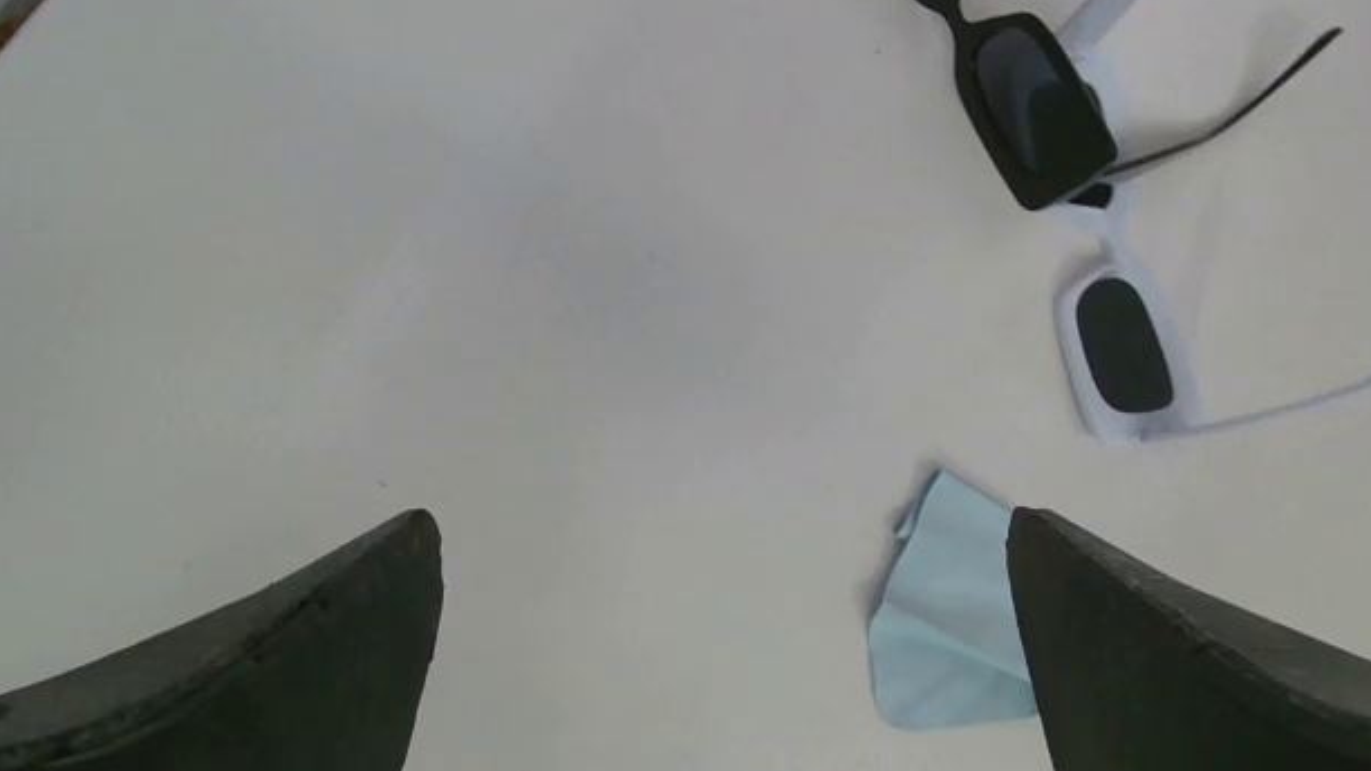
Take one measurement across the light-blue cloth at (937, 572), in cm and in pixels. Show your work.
Real size ~ 7.7 cm
Opposite edges: (926, 482), (958, 727)
Apparent size = sqrt((958 - 926)**2 + (727 - 482)**2) = 247 px
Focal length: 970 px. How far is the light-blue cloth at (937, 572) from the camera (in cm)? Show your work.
Depth = focal length * real size / apparent size = 970 * 7.7 / 247 = 30.2 cm
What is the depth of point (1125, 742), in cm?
10.7
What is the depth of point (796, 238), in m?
0.319
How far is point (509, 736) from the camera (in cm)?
27.0
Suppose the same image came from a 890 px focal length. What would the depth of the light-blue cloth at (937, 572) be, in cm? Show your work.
Depth = focal length * real size / apparent size = 890 * 7.7 / 247 = 27.7 cm
